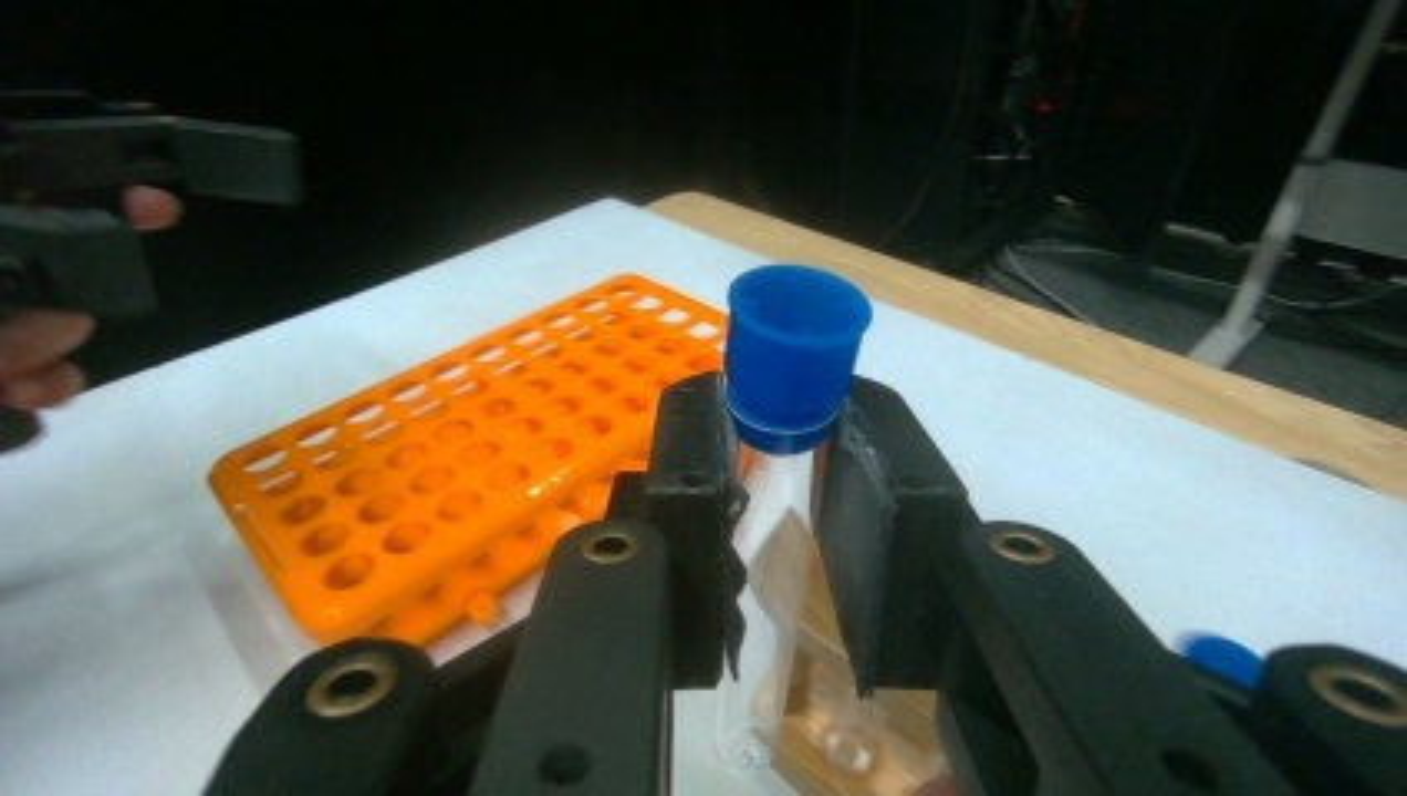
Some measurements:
Taking its longest dimension, the blue cap at pixel (798, 310) measures about 0.8 inches.
Of the blue cap at pixel (798, 310) and the orange rack, the one sitting further away is the orange rack.
Measured point to point, the blue cap at pixel (798, 310) and the orange rack at pixel (403, 502) are 10.0 inches apart.
To fit around the blue cap at pixel (798, 310), the fingers should spread 0.5 inches.
